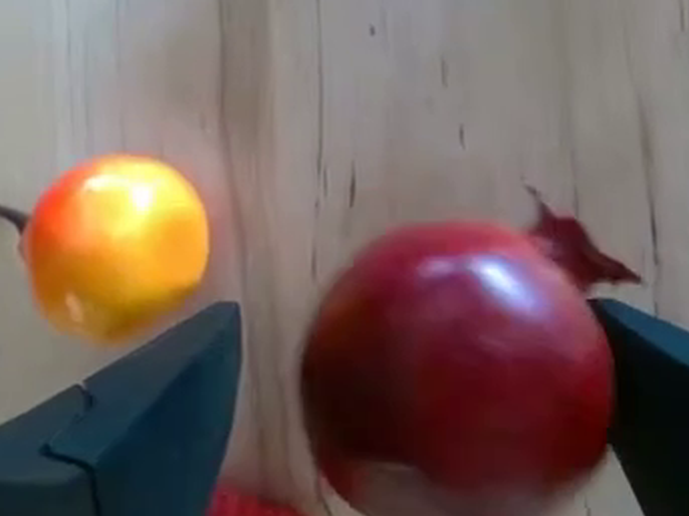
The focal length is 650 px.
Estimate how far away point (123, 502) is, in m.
0.064
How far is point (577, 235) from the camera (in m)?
0.122
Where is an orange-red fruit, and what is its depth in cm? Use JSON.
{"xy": [119, 243], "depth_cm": 10.3}
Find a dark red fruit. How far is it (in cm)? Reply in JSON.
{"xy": [461, 376], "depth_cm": 8.4}
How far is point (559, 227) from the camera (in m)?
0.123
